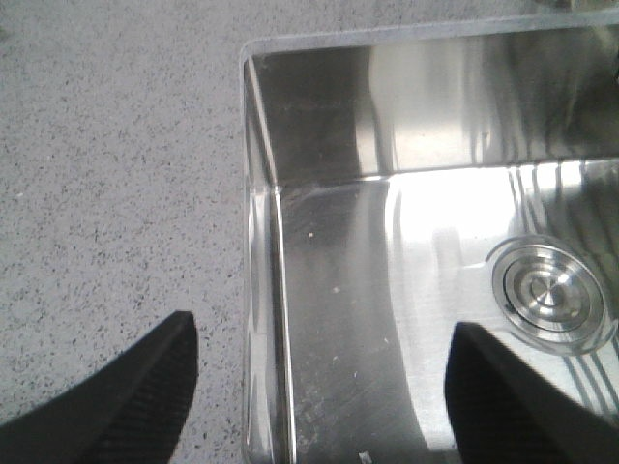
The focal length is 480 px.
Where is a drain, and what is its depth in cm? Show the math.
Position in the image: (548, 294)
Edge pixels: (494, 292), (601, 292)
Size in pixels = 601 - 494 = 107 px
Actual size ≈ 10.9 cm
Distance = focal length · actual size / size in pixels = 480 · 10.9 / 107 = 48.9 cm
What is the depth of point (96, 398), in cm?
7.8
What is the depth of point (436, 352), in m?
0.464
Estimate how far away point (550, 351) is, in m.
0.467
